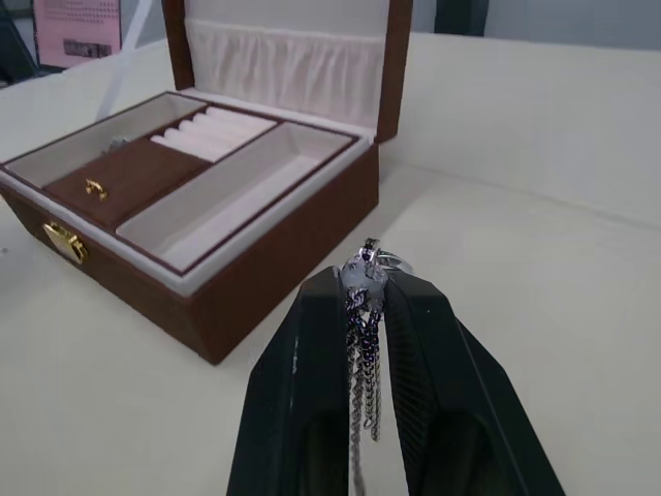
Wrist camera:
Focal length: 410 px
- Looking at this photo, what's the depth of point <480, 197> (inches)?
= 12
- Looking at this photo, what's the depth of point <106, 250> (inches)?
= 8
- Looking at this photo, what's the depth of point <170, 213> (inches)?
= 9
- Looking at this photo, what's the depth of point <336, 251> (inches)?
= 11
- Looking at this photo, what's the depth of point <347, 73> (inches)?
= 12
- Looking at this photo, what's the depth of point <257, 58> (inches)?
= 13
